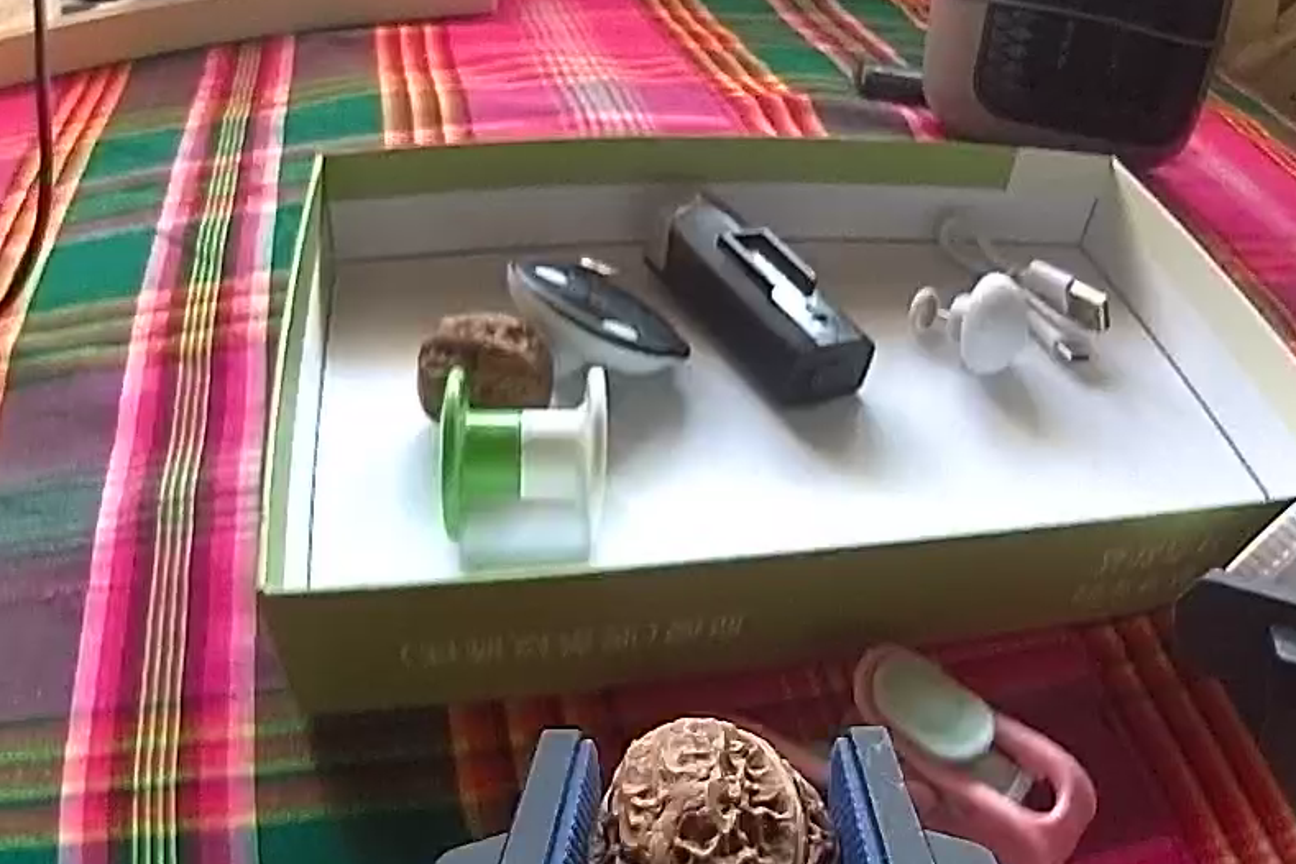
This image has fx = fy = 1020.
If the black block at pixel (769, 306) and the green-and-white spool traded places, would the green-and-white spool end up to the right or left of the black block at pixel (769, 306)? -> right
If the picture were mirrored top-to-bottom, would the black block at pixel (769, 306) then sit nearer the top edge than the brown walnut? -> no
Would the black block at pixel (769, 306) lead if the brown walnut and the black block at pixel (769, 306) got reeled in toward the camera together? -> no
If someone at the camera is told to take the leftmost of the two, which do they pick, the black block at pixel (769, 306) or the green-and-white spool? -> the green-and-white spool
